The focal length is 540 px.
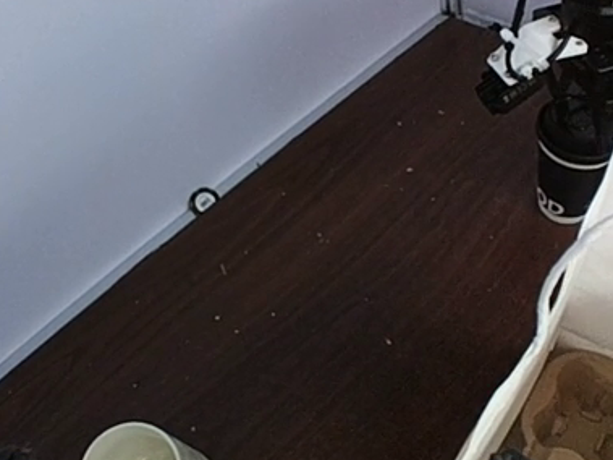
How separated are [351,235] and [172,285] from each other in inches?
8.18

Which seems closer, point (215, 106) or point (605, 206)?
point (605, 206)

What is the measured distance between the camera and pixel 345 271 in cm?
56.5

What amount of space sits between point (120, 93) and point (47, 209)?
150mm

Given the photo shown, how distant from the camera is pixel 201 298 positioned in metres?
0.578

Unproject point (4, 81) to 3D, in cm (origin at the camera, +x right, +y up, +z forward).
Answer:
(-28.4, 13.9, 44.4)

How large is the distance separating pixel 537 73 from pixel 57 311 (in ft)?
1.894

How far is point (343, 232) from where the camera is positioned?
1.963 feet

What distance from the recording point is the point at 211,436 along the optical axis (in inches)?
18.62

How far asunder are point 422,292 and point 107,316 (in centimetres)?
34.8

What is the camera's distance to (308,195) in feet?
2.116

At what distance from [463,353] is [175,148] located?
0.398 m

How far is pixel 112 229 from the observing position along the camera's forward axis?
2.029ft

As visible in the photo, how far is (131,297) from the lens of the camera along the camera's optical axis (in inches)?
23.52

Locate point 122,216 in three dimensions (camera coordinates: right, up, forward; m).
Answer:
(-0.219, 0.016, 0.621)

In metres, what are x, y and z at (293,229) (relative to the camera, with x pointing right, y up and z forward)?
(-0.015, 0.001, 0.615)

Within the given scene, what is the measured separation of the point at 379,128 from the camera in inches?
27.33

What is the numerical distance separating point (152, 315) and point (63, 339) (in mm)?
115

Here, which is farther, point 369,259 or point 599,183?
point 369,259

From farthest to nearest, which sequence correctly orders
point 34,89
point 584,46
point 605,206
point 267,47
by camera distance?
point 267,47 > point 34,89 > point 584,46 > point 605,206

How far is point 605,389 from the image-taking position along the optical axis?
39.2 cm

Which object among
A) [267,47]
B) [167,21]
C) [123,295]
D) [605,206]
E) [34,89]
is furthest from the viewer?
[267,47]

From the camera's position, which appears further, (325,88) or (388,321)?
(325,88)
